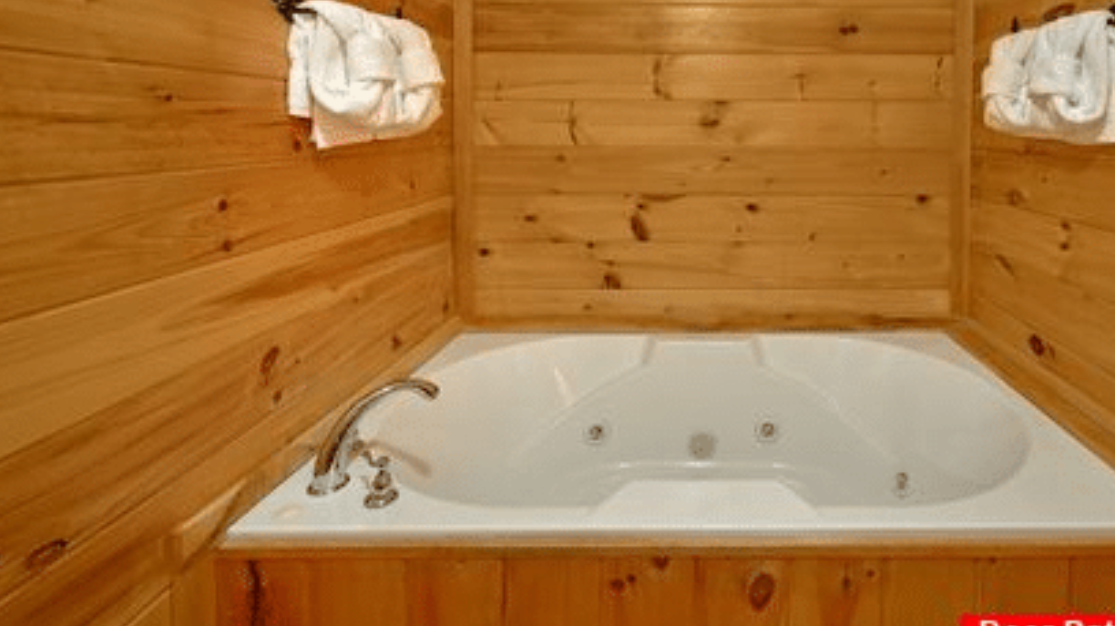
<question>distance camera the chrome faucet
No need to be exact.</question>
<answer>Roughly 142 cm.</answer>
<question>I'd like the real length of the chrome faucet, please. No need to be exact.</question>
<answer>Roughly 24 cm.</answer>
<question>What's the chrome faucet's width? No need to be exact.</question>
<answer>Roughly 6 cm.</answer>
